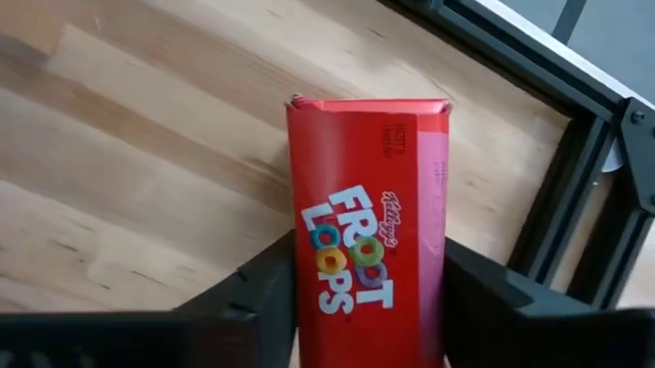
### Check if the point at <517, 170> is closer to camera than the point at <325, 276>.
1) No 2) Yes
1

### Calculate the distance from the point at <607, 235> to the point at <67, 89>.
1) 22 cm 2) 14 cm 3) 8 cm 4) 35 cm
4

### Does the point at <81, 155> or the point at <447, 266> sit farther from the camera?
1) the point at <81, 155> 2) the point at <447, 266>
1

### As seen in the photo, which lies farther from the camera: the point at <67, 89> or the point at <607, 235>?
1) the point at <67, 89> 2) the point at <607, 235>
2

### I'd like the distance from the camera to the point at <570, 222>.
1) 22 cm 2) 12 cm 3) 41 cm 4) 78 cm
1

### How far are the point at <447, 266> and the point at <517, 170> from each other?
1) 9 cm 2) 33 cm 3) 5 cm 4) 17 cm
4

